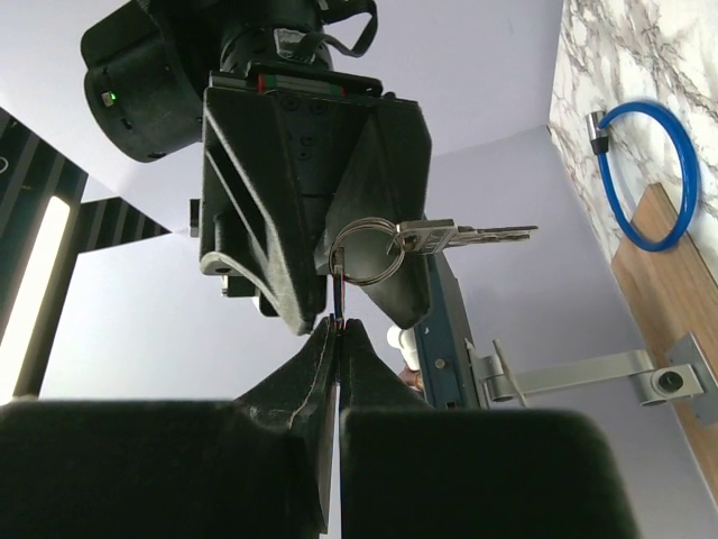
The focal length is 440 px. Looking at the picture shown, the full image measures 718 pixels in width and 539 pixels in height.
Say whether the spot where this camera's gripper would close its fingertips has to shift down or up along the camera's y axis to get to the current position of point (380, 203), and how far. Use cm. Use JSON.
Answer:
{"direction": "up", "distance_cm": 4.2}

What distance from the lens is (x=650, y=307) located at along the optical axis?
61.9 cm

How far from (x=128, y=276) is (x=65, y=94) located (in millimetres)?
488

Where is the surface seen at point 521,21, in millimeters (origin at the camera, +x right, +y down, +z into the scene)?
(272, -432, 744)

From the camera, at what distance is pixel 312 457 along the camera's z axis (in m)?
0.075

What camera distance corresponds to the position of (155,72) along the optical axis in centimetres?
21.9

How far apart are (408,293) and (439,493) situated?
0.324ft

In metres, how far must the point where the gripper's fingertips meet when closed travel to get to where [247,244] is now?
0.053

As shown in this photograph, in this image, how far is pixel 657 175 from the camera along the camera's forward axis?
0.535 meters

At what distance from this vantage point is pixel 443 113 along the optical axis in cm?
90.3

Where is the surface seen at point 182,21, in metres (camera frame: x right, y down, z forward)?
(-0.093, -0.131, 0.226)

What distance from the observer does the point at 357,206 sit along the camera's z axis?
0.160m

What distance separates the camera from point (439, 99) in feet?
2.857

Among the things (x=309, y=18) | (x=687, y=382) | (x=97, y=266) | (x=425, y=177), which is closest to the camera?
(x=425, y=177)

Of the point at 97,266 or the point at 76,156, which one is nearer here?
the point at 76,156

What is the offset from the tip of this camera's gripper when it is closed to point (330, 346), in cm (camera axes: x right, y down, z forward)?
(-0.2, 0.0, -3.2)

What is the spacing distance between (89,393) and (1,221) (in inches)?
86.66

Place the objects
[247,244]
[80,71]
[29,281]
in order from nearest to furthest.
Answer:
[247,244] < [80,71] < [29,281]

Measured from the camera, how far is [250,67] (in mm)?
149

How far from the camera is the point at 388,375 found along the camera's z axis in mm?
95

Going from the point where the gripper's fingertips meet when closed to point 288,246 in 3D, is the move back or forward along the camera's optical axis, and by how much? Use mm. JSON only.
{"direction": "back", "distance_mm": 32}

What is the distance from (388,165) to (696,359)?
0.556 meters

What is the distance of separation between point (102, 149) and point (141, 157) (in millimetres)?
766

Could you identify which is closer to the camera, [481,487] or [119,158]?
[481,487]

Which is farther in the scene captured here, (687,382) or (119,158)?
(119,158)

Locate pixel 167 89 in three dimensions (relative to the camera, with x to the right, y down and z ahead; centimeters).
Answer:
(-9.8, -9.4, 22.1)
